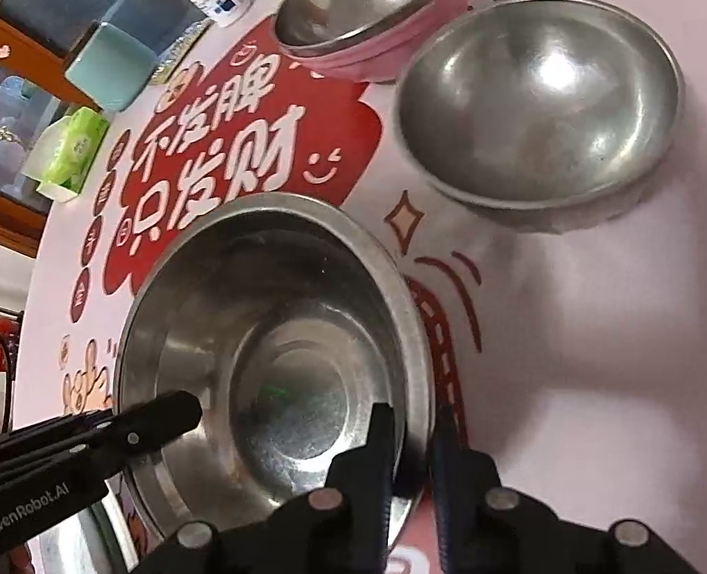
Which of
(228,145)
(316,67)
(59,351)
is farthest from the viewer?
(59,351)

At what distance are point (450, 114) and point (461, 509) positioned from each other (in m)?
0.146

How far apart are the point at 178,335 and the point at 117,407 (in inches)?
1.84

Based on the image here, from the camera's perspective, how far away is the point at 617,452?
4.97 inches

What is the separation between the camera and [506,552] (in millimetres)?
63

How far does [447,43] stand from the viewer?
0.516ft

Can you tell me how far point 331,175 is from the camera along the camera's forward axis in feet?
0.809

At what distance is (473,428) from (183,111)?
41.8 cm

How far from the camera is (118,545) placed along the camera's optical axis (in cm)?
24.1

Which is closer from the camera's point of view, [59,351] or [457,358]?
[457,358]

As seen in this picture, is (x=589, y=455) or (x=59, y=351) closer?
(x=589, y=455)

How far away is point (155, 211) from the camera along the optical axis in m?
0.359

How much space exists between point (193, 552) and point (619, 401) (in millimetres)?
147

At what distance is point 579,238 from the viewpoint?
159 mm

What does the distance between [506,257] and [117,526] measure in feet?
1.037

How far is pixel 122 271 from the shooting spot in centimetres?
36.4

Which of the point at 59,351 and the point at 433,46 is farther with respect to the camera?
the point at 59,351

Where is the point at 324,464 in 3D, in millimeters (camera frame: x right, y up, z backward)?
(-14, -74, -167)

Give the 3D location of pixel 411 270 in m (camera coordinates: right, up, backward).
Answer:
(0.027, 0.008, -0.198)

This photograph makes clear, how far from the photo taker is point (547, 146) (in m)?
0.149

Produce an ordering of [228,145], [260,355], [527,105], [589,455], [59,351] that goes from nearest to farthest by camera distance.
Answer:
[589,455], [527,105], [260,355], [228,145], [59,351]

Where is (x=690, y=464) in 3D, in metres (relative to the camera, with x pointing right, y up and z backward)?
(0.122, -0.065, -0.109)

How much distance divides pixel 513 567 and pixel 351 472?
43mm
